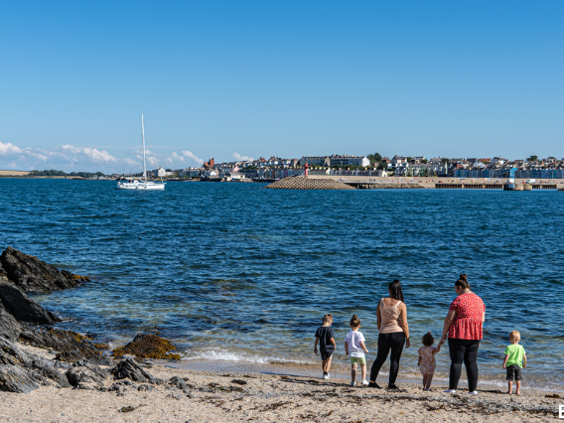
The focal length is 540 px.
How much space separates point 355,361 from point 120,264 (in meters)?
16.9

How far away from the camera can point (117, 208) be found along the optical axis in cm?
6802

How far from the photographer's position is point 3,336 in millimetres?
11486

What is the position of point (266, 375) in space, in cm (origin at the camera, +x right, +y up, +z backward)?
(-32, -328, -1080)

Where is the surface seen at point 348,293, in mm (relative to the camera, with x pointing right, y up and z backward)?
(2309, -2890, -19244)

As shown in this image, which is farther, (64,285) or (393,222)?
(393,222)

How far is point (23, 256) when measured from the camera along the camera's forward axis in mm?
20023

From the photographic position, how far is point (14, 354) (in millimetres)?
8910

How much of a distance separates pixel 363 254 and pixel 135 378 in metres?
21.4

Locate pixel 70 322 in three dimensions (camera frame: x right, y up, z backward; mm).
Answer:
(-5923, -3109, -14841)

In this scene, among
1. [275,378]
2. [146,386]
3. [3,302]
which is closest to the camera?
[146,386]

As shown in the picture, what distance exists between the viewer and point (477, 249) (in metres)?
32.6

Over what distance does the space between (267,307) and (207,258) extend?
33.8 feet

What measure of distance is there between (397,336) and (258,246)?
22.8 metres

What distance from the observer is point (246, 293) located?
18.9 m

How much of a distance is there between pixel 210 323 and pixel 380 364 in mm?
6678

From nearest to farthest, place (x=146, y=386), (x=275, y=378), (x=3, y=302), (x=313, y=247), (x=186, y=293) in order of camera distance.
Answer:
(x=146, y=386)
(x=275, y=378)
(x=3, y=302)
(x=186, y=293)
(x=313, y=247)

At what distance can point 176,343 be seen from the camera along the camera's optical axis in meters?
13.2

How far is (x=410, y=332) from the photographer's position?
47.0 feet

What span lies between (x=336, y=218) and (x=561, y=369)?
1750 inches

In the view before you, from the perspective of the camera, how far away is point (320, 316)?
15.8 meters

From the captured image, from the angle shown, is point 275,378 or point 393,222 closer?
point 275,378

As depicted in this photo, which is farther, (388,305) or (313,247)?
(313,247)
